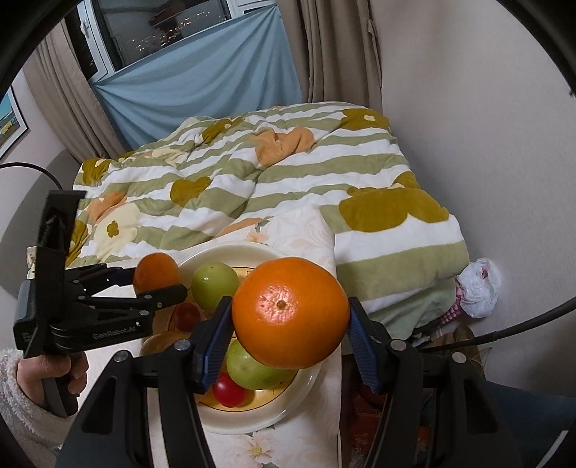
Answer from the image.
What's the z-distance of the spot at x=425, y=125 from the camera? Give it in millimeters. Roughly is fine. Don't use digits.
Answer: Six hundred ten millimetres.
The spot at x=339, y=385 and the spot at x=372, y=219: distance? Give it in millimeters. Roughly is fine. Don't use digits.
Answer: Three hundred ten millimetres.
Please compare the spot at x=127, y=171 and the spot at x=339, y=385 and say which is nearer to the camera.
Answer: The spot at x=339, y=385.
